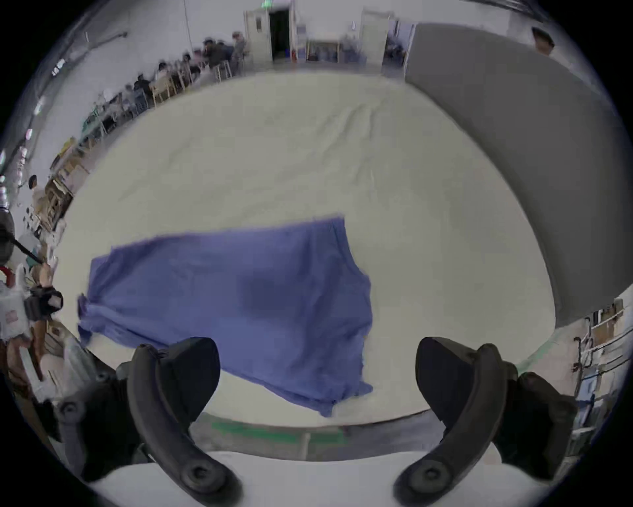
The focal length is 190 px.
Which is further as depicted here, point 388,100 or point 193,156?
point 388,100

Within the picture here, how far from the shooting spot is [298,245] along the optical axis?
0.252 meters

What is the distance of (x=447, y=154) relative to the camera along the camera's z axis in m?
0.390

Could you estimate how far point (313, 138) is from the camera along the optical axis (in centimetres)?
37.1

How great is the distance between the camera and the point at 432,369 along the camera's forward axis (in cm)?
8.9

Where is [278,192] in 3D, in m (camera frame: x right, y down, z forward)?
(-0.062, -0.099, 0.292)

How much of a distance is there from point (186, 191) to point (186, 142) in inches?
9.51

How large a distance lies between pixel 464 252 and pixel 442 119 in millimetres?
671

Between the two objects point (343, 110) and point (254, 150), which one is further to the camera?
point (343, 110)

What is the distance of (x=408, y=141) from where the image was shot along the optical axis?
397 millimetres

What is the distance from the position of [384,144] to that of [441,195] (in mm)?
181

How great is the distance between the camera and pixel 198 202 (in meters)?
0.284

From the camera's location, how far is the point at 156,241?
0.245 metres

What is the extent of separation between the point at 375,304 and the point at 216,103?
89.9 cm

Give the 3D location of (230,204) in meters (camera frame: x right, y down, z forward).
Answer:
(-0.140, -0.080, 0.281)

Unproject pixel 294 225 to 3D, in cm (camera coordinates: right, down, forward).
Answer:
(-3.1, -4.1, 26.5)

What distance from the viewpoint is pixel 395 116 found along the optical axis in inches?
18.52

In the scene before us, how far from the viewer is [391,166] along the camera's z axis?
1.106 ft

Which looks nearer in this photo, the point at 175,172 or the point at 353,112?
the point at 175,172

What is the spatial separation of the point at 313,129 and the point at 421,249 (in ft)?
1.189

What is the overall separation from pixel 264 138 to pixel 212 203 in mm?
207

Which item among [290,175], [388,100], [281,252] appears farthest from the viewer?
[388,100]

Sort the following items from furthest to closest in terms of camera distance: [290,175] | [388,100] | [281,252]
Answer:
1. [388,100]
2. [290,175]
3. [281,252]
